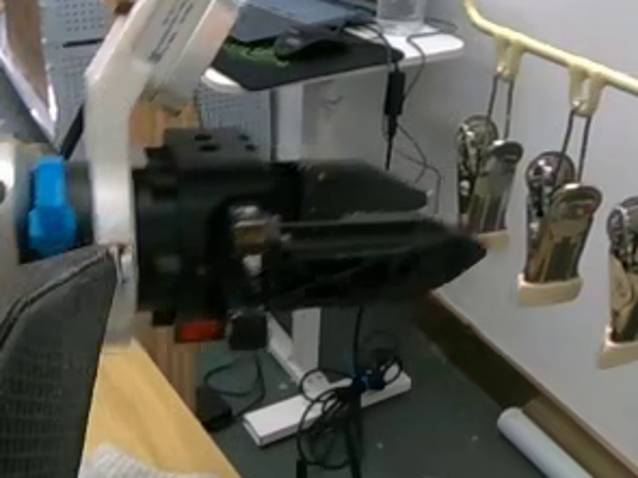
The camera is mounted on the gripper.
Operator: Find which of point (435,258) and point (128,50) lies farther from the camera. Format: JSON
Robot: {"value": "point (435,258)"}
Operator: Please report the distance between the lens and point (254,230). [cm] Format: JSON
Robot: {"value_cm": 25.7}
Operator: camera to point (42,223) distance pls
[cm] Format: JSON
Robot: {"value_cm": 24.1}
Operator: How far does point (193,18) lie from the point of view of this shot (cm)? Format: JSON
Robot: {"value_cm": 23.9}
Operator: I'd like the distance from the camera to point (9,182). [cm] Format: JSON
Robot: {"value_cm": 23.7}
